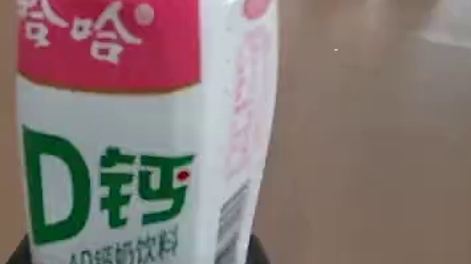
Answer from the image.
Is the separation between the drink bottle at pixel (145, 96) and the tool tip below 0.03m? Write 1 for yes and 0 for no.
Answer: 0
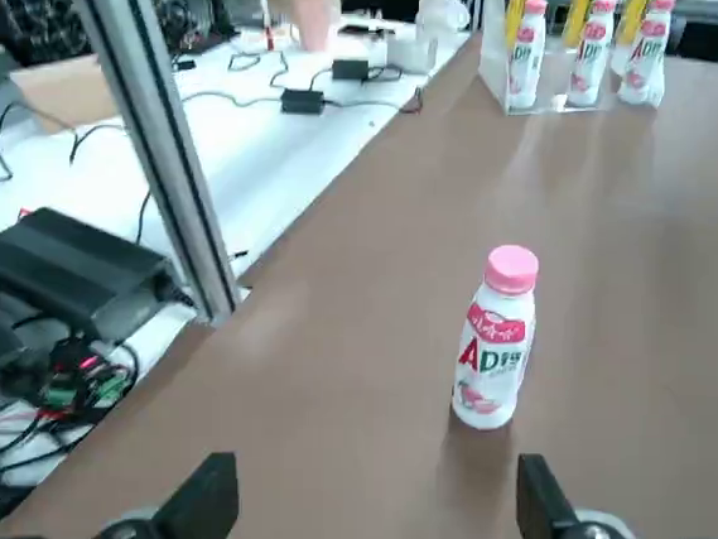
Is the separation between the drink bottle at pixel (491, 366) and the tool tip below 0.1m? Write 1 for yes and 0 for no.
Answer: 0
